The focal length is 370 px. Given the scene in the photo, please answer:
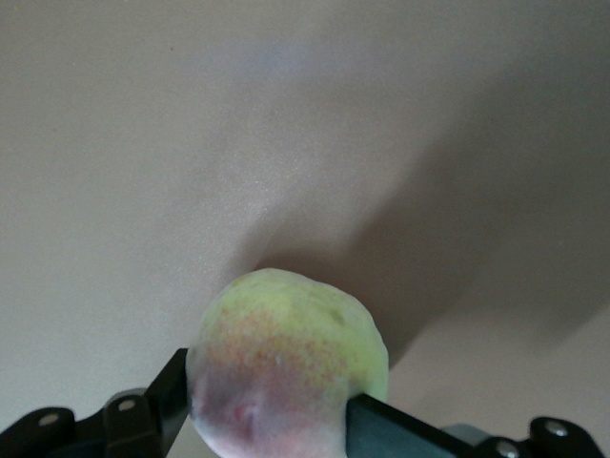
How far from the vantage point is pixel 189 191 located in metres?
0.17

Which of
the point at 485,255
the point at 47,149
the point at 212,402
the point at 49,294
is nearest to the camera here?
the point at 212,402

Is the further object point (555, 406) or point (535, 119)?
point (555, 406)

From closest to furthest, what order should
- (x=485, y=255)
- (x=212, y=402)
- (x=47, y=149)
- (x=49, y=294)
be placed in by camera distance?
(x=212, y=402) < (x=485, y=255) < (x=47, y=149) < (x=49, y=294)

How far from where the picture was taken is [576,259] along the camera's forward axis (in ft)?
0.48

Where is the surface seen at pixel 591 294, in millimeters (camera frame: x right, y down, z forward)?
(116, 26, 149)

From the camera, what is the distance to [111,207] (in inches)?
6.90

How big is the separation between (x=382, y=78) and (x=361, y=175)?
0.04 metres

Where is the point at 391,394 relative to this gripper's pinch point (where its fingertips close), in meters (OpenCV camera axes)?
(0.051, 0.019, 0.013)

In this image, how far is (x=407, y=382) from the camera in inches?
6.86

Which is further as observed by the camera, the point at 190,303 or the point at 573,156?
the point at 190,303

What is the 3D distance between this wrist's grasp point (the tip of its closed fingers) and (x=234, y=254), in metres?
0.05

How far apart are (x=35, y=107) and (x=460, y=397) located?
0.24 m

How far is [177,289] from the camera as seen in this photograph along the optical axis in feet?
0.60

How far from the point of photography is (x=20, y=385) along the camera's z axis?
0.22m

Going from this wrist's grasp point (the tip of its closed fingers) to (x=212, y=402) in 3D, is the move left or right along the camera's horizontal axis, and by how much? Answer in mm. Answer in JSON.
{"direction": "left", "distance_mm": 21}

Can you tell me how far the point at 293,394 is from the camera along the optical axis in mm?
116

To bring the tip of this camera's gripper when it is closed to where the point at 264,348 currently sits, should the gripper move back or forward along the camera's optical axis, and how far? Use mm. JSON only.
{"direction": "back", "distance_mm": 43}

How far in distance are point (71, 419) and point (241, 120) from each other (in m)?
0.12

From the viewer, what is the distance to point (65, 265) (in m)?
0.19

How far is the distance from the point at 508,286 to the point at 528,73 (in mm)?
83

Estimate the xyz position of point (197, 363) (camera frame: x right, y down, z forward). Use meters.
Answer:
(-0.039, 0.047, 0.129)

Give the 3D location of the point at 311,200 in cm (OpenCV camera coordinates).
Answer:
(0.2, -1.3, 15.8)

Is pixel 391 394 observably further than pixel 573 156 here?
Yes

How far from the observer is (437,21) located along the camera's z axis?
132 millimetres

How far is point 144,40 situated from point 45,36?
0.05 m

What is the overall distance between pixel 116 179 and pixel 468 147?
154 mm
